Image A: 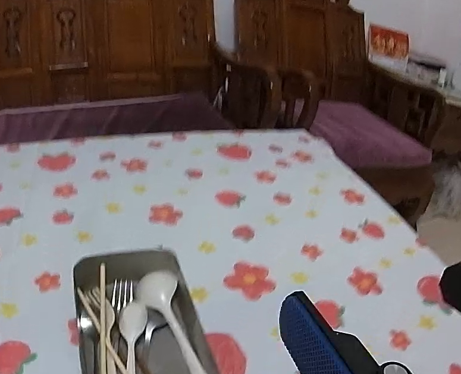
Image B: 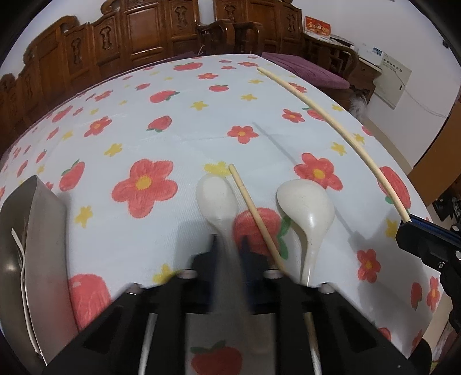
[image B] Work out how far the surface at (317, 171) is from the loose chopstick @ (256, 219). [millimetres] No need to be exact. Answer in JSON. {"value_mm": 93}
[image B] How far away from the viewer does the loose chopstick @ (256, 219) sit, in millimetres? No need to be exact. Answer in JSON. {"value_mm": 138}
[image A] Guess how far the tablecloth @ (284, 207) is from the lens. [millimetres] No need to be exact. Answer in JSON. {"value_mm": 652}
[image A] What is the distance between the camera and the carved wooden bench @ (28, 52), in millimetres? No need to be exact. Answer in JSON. {"value_mm": 1187}
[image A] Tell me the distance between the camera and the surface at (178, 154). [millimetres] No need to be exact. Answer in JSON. {"value_mm": 771}
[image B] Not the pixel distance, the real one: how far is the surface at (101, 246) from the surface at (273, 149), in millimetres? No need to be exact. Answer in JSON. {"value_mm": 200}
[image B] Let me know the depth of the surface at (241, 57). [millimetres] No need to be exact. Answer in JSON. {"value_mm": 426}
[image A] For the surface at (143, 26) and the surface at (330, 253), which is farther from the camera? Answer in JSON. {"value": "surface at (143, 26)"}
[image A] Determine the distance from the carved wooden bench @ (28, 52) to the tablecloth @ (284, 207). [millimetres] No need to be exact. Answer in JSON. {"value_mm": 1155}
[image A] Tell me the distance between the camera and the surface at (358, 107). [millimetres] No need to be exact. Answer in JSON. {"value_mm": 1669}
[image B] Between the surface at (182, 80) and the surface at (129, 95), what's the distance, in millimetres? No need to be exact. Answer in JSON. {"value_mm": 115}
